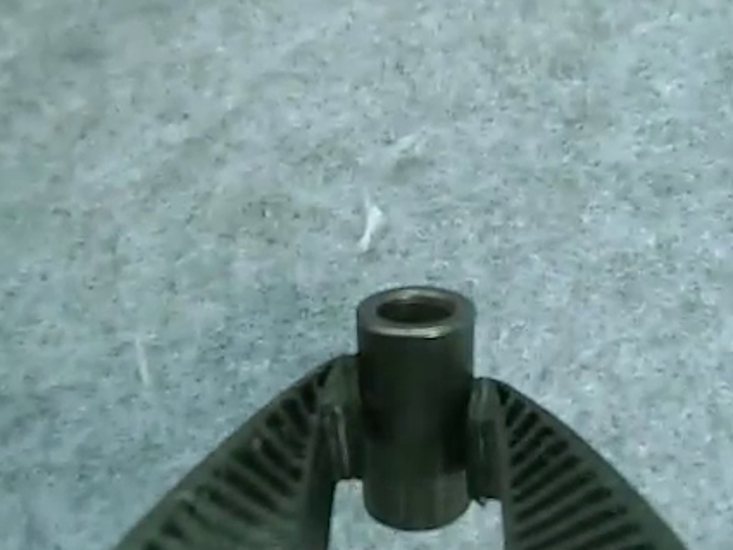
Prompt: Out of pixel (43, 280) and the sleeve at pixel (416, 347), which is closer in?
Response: The sleeve at pixel (416, 347)

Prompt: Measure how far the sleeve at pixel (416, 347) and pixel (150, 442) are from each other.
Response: 3.4 inches

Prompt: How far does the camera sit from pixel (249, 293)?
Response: 7.1 inches

